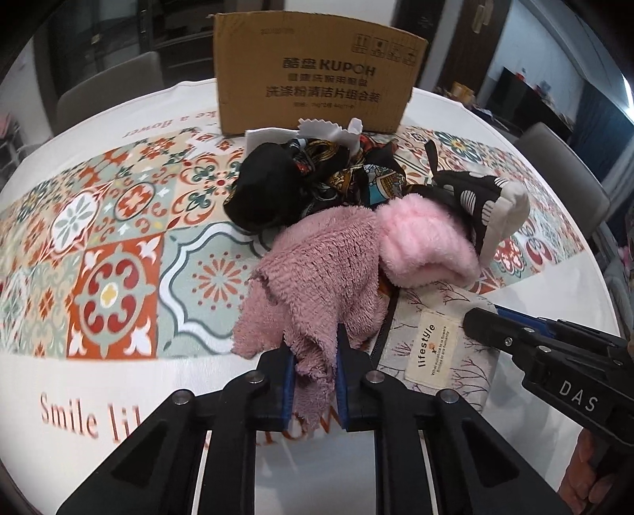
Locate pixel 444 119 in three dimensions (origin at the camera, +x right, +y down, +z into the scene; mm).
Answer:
(275, -316, 390)

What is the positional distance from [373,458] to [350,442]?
18 millimetres

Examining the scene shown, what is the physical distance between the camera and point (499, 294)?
16.9 centimetres

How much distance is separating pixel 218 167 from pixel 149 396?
202 millimetres

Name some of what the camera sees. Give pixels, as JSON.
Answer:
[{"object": "white tablecloth", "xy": [120, 119]}]

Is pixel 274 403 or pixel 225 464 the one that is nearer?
pixel 225 464

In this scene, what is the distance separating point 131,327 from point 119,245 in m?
0.075

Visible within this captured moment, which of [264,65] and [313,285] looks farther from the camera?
[264,65]

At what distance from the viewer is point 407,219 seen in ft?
0.429

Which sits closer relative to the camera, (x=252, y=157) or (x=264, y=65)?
(x=252, y=157)

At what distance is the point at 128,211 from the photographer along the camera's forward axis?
0.559 ft

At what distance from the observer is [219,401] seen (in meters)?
0.063

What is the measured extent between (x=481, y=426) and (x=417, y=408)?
0.077ft

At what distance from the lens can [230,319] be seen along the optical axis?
0.136m

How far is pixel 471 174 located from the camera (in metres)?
0.132

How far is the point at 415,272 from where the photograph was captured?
129 millimetres

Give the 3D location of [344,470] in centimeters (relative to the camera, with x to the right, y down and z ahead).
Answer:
(1.6, 10.9, 9.8)

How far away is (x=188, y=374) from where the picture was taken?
11.6cm
